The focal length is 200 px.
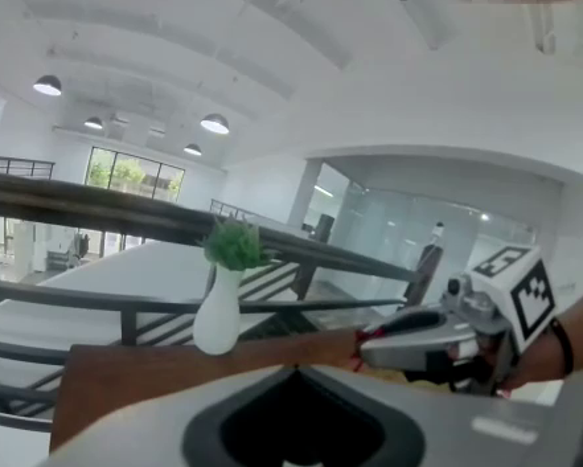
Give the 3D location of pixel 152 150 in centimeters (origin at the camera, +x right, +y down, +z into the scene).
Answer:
(-445.6, -287.6, 567.0)

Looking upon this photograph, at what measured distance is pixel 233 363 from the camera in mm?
380

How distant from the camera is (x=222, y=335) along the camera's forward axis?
36.5cm

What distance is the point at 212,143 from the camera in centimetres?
664.3

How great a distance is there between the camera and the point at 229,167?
640.0 centimetres

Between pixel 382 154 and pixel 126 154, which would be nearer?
pixel 382 154

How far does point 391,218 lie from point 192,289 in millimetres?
4097

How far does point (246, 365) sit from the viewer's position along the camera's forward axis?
387mm

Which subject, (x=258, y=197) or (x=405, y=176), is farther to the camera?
(x=258, y=197)

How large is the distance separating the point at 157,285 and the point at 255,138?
457.1 cm

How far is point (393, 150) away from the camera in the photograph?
216.9cm

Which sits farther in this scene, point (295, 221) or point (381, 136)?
point (295, 221)

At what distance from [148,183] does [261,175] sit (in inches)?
172.53

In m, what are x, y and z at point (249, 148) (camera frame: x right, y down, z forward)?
(-1.137, -2.343, 5.349)

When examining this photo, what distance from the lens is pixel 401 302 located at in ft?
4.517

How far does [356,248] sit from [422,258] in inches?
122.06

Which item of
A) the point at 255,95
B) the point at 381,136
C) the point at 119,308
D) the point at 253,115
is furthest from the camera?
the point at 253,115

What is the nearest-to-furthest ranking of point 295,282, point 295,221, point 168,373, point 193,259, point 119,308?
1. point 168,373
2. point 119,308
3. point 193,259
4. point 295,282
5. point 295,221

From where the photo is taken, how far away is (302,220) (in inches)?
158.81

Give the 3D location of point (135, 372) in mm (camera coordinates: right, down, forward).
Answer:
(-285, 239, 247)

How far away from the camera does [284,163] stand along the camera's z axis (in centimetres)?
428.7

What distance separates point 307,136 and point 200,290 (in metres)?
2.954

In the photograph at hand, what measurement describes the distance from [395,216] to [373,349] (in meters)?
4.587
